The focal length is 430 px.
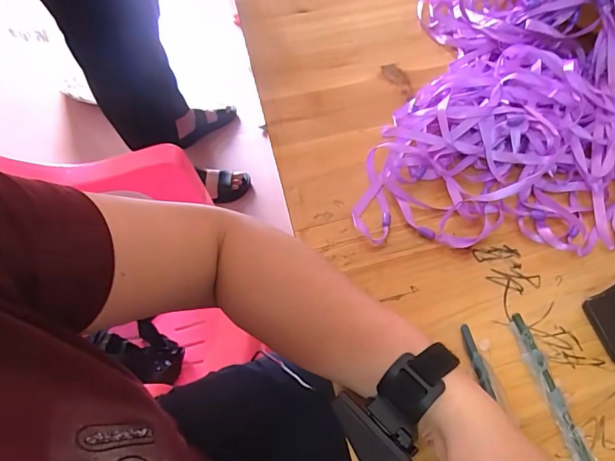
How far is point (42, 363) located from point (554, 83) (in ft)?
1.595

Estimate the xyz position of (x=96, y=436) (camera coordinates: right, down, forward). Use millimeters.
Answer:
(-112, 113, 244)

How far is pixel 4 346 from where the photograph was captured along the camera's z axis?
0.230 metres

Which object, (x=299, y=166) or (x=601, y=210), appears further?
(x=299, y=166)

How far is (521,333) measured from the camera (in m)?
0.331

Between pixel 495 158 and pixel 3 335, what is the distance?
1.350 ft

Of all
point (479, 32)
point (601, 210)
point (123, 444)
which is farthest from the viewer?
point (479, 32)

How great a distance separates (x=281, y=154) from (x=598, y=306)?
349 mm

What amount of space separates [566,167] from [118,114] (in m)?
1.195

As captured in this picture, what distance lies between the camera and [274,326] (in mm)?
332

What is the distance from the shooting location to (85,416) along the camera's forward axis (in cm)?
24.8

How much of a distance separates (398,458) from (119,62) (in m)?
1.147

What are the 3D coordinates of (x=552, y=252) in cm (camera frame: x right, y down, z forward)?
(23.1, 2.0, 37.8)

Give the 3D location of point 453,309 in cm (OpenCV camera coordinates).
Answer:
(12.8, 6.9, 35.7)

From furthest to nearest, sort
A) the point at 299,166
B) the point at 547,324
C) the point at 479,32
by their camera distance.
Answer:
the point at 479,32, the point at 299,166, the point at 547,324

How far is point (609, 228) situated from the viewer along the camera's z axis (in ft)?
1.228

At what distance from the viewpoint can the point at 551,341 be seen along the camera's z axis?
32.9 centimetres

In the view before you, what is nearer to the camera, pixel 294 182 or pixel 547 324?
pixel 547 324

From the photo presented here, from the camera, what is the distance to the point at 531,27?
0.482 metres

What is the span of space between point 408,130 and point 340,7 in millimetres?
283

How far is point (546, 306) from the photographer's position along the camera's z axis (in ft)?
1.134

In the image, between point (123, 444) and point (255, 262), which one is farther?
point (255, 262)

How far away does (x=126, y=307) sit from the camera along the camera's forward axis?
0.316 metres
